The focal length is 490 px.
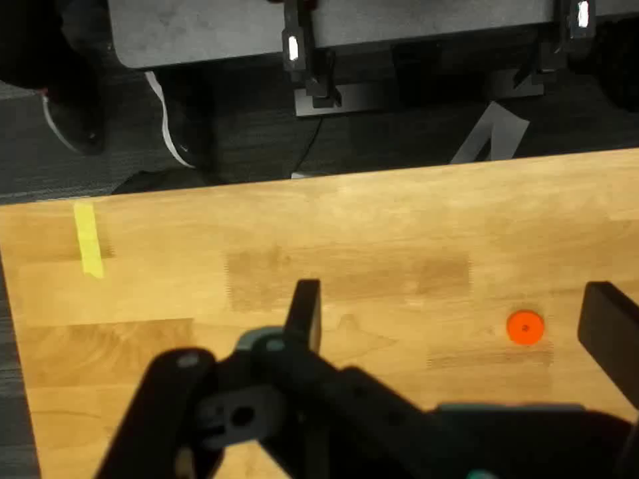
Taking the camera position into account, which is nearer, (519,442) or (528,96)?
(519,442)

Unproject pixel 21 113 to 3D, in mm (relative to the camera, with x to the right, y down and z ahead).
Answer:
(-843, -359, 1466)

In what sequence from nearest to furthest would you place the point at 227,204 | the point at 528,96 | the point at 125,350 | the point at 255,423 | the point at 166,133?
1. the point at 255,423
2. the point at 227,204
3. the point at 125,350
4. the point at 528,96
5. the point at 166,133

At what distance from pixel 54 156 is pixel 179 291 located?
1.097m

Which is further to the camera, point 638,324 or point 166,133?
point 166,133

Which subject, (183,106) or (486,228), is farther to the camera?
(183,106)

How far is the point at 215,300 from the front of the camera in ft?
1.886

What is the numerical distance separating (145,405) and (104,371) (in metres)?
0.582

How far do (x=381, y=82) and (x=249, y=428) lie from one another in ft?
3.829

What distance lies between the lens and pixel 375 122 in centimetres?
123.8

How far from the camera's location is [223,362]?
0.390 feet

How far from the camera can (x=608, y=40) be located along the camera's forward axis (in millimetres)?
1063

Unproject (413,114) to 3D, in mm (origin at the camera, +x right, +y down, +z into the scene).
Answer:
(237, -315, 1213)

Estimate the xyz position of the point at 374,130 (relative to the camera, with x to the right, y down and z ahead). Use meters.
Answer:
(0.141, -0.278, 1.241)

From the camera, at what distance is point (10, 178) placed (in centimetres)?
150.1

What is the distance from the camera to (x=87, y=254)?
1.973 ft

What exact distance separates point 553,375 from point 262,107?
3.364 feet

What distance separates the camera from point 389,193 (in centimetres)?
51.8

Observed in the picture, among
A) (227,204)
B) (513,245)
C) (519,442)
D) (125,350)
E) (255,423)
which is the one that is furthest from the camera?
(125,350)

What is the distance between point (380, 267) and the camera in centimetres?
53.0

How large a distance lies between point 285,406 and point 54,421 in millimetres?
653

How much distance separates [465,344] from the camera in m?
0.521

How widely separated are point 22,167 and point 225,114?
64.0 cm
